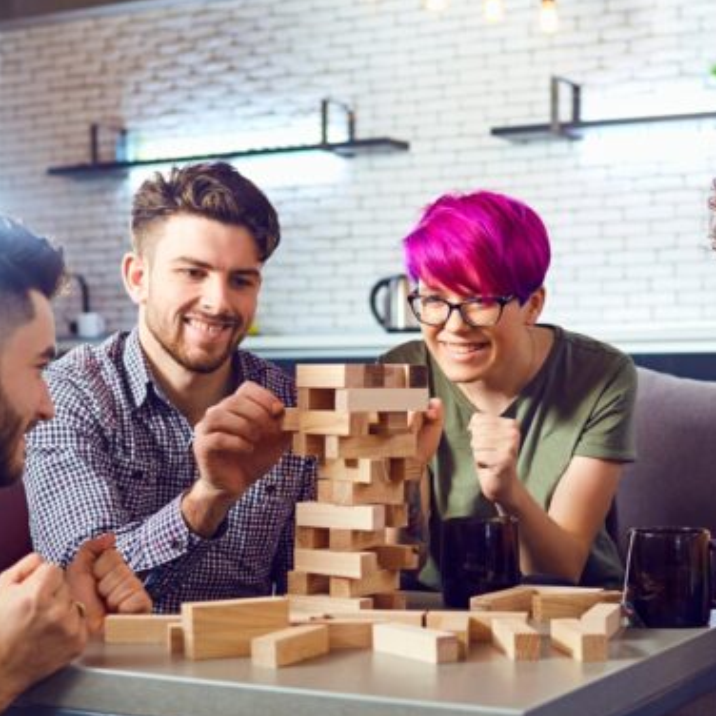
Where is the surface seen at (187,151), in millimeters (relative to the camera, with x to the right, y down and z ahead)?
(-984, -1192, 8872)

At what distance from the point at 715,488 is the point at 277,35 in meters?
6.22

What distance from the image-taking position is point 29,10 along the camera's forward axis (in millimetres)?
9126

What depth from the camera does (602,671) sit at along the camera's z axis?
4.45 feet

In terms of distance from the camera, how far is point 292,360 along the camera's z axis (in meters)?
6.76

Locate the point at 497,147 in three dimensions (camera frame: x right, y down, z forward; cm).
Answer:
(72, -108, 781)

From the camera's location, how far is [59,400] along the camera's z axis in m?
2.20

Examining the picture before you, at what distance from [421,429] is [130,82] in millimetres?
7549

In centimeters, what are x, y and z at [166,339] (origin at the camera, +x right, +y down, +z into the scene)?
(-28, -3, 226)

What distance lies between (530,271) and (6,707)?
1.21m

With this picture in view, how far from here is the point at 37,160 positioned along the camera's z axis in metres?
9.43

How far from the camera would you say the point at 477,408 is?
2.47 meters

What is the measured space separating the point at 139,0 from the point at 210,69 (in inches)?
21.2

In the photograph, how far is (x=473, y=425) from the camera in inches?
74.4

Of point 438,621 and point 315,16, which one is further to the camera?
point 315,16

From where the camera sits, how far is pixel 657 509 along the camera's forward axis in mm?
2835

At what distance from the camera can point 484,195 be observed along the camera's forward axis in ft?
7.93

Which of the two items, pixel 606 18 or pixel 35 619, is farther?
pixel 606 18

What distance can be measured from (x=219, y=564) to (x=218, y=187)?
0.55 m

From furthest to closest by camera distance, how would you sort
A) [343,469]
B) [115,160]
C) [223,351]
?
[115,160]
[223,351]
[343,469]

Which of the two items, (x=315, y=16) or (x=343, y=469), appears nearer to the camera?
(x=343, y=469)

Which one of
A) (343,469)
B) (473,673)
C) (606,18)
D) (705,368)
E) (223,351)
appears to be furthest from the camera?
(606,18)

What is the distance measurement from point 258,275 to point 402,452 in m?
0.68
